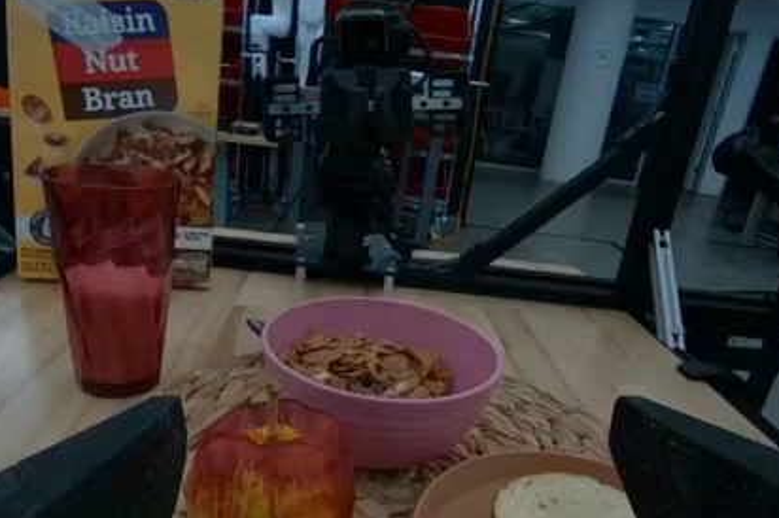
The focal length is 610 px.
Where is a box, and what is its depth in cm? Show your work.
Pixel: (116, 34)
Opposite edges: (12, 131), (214, 131)
Size in the image = 214 − 12 = 202 px
Real size ≈ 19.6 cm
Depth = focal length × real size ÷ size in the image = 610 × 19.6 ÷ 202 = 59.2 cm
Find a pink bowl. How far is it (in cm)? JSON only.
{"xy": [401, 430], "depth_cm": 33.2}
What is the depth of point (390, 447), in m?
0.34
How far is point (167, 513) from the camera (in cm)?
9.7
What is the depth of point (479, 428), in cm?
45.0
